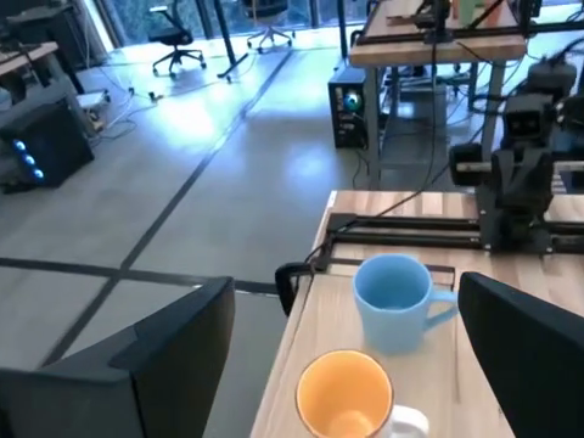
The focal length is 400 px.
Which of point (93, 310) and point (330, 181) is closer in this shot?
point (93, 310)

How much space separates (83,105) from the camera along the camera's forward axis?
4.166m

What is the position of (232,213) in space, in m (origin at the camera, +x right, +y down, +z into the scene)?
(-0.369, -0.034, 2.508)

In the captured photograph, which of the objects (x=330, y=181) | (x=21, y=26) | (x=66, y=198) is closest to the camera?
(x=330, y=181)

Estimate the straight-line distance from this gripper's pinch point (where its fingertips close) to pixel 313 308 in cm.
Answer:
45.6

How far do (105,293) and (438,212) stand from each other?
1.877 meters

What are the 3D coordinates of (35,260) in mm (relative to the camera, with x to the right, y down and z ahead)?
(-1573, 259, 2466)

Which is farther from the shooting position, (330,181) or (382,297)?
(330,181)

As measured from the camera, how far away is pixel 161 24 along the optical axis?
16.946 feet

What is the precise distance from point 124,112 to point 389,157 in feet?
9.877

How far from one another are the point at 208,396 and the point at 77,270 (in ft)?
8.441

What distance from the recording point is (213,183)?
2845mm

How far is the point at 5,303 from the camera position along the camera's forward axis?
2210mm

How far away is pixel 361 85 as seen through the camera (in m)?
2.551

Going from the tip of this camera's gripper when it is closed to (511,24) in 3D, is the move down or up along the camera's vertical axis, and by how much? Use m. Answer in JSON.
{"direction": "up", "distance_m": 0.932}

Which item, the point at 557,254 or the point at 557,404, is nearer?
the point at 557,404

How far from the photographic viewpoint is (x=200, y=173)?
2.990m

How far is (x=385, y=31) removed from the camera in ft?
6.733

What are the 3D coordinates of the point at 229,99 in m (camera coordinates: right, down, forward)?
(-0.639, -1.229, 4.081)

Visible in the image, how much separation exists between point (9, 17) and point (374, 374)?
15.229ft

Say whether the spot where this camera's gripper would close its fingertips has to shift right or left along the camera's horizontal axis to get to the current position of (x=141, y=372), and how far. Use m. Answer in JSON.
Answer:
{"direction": "left", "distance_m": 0.038}

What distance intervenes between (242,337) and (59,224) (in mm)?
1769

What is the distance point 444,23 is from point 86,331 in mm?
2262

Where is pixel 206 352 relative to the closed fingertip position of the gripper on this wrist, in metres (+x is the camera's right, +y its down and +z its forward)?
(-0.033, 0.009, -0.023)

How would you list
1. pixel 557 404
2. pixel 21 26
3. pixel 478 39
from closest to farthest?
pixel 557 404, pixel 478 39, pixel 21 26

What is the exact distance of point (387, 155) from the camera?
265.7 cm

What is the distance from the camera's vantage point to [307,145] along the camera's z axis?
3.048 metres
